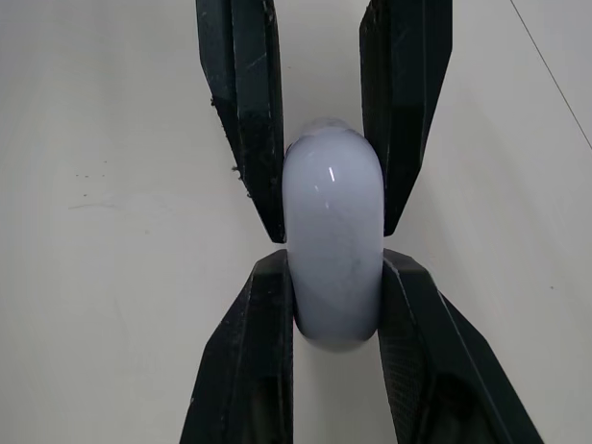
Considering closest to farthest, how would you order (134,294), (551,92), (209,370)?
(209,370), (134,294), (551,92)

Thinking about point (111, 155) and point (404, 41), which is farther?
point (111, 155)

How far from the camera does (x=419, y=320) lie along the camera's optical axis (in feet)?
0.209

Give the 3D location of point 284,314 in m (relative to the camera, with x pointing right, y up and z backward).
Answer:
(-0.002, -0.017, -0.068)

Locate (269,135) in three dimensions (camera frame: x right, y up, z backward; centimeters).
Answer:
(-0.5, 1.8, -7.5)

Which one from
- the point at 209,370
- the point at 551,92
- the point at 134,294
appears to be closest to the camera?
the point at 209,370

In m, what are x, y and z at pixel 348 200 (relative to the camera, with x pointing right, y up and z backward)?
(0.010, 0.004, -0.070)

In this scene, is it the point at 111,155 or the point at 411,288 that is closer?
the point at 411,288

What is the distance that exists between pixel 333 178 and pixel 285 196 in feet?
0.037

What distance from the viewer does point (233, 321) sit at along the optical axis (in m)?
0.068

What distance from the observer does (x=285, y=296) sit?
7.1cm

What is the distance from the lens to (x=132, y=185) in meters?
0.195

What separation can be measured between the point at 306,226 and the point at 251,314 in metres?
0.019

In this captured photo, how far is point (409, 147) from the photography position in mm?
78

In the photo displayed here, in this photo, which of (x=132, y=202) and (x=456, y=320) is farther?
(x=132, y=202)

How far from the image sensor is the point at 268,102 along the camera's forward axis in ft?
0.239

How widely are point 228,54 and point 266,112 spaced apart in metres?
0.013

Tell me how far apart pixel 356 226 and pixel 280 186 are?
0.020m

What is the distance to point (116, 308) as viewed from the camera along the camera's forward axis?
173mm

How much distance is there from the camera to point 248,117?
0.073m

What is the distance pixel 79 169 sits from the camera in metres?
0.195

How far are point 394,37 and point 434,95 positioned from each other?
0.014 m
